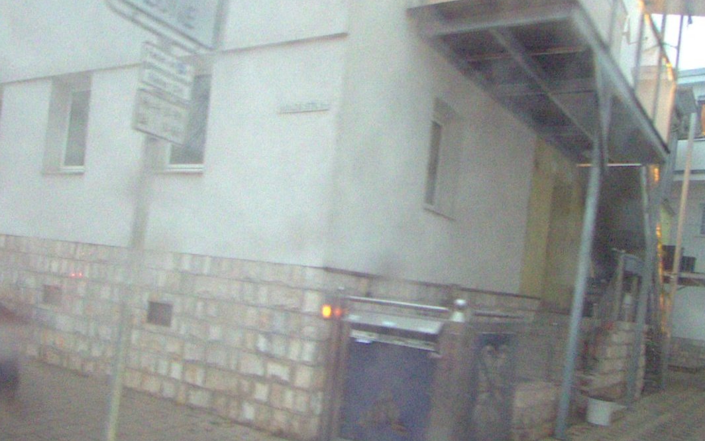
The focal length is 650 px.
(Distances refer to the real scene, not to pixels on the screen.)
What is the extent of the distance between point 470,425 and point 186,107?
3343 millimetres

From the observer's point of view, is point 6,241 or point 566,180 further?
point 566,180

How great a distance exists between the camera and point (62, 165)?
822 cm

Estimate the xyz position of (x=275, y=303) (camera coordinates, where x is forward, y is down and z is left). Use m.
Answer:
(5.83, 0.72, 0.69)

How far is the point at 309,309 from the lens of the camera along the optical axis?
565cm

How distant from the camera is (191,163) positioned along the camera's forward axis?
3809 mm

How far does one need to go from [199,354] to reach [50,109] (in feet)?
12.9

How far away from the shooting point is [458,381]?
503cm

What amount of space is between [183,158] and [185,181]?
13 cm

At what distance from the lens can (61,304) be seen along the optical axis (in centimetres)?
765

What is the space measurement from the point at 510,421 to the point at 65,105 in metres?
6.47

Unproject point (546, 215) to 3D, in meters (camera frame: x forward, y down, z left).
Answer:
(10.70, -0.06, -3.08)

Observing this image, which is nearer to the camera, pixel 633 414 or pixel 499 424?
pixel 499 424

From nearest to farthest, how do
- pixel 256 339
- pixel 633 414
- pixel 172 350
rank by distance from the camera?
pixel 256 339 < pixel 172 350 < pixel 633 414

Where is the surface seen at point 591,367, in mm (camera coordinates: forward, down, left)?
(9074, 1962, -3288)

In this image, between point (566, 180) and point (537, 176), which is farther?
point (566, 180)

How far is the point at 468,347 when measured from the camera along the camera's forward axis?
5.21 meters

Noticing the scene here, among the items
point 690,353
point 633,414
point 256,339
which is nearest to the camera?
point 256,339

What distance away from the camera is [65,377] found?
23.3ft

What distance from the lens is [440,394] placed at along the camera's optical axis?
16.7ft

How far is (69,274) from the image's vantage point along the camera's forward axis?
750 centimetres

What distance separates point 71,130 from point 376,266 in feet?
14.9

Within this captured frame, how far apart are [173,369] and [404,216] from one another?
9.07 feet
